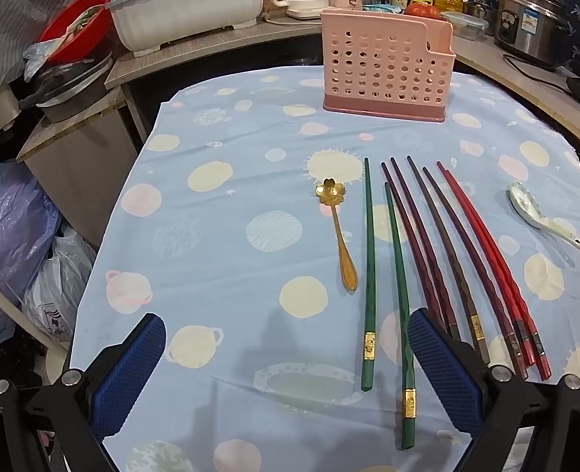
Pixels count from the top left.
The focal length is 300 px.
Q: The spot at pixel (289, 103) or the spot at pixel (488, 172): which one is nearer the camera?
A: the spot at pixel (488, 172)
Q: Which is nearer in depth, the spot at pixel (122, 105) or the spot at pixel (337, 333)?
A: the spot at pixel (337, 333)
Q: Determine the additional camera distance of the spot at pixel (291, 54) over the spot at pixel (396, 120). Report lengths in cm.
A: approximately 35.3 cm
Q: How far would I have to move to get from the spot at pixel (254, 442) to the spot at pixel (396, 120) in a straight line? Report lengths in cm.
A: approximately 41.0 cm
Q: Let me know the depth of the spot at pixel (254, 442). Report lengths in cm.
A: approximately 15.3 cm
